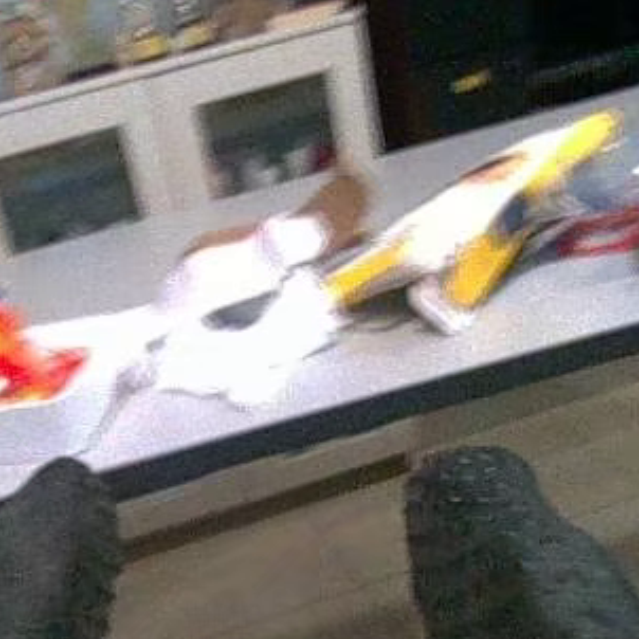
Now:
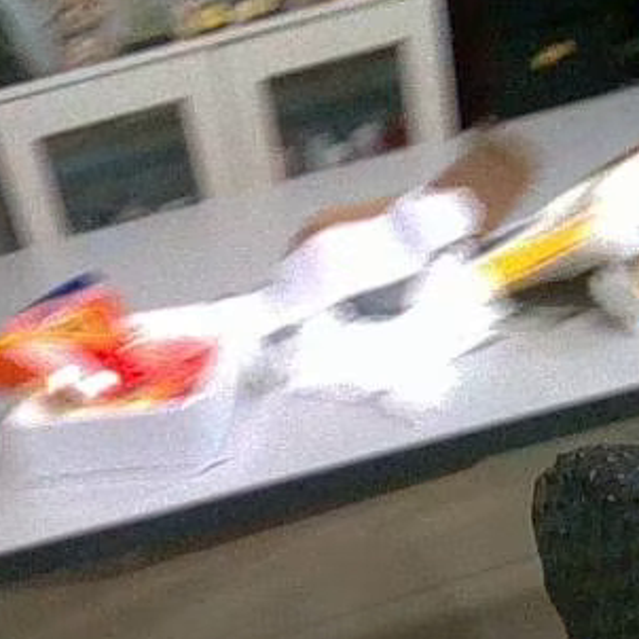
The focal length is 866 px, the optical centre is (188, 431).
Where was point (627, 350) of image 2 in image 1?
[437, 349]
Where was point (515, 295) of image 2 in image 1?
[353, 305]
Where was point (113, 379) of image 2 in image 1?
[2, 382]
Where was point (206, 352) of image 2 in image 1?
[78, 359]
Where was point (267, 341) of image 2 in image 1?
[145, 347]
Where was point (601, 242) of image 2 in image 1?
[416, 261]
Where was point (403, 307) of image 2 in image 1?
[257, 318]
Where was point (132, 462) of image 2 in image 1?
[12, 450]
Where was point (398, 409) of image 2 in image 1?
[240, 402]
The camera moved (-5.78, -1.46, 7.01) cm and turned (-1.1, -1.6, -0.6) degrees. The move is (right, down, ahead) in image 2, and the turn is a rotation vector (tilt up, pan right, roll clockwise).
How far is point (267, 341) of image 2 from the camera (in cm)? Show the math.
Match in image 1: (145, 347)
Lens distortion: small
Without the rotation = (145, 347) rotated by (1.1, 1.6, 0.6) degrees = (170, 330)
Disparity in x = 170 - 267 = -97 px
Pixels from centre = 170 - 188 = -18 px
Depth = (focal length * move right - pixels from centre * move ahead) / disparity = (866 * (-5.78) - (-18) * 7.01) / (-97) = (-5005.48 - (-126.18)) / (-97) = -4879.3 / (-97) = 50.3 cm
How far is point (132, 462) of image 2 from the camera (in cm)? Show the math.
Match in image 1: (12, 450)
Lens distortion: small
Without the rotation = (12, 450) rotated by (1.1, 1.6, 0.6) degrees = (37, 432)
Disparity in x = 37 - 132 = -95 px
Pixels from centre = 37 - 188 = -151 px
Depth = (focal length * move right - pixels from centre * move ahead) / disparity = (866 * (-5.78) - (-151) * 7.01) / (-95) = (-5005.48 - (-1058.51)) / (-95) = -3946.97 / (-95) = 41.5 cm
